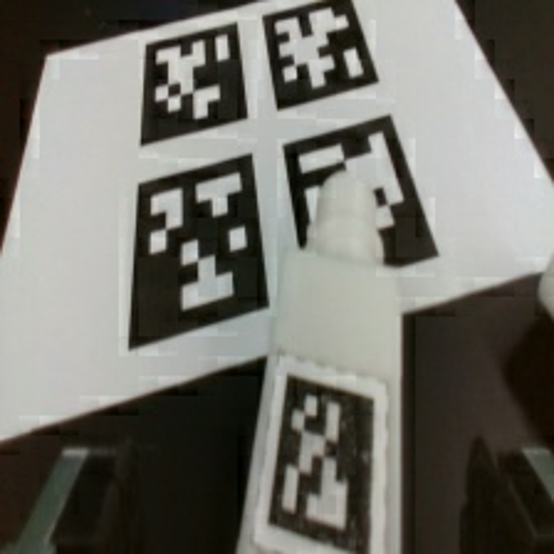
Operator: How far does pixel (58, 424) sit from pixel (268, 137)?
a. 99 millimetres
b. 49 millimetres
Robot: a
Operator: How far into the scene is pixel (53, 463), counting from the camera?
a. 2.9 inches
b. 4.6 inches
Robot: b
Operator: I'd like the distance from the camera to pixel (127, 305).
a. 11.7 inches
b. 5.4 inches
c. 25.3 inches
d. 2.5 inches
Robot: b
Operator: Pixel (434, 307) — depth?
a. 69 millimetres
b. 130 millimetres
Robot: b
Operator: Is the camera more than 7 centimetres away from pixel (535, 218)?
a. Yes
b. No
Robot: a
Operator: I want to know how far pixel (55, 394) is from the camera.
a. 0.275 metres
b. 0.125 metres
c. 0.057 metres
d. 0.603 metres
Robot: b
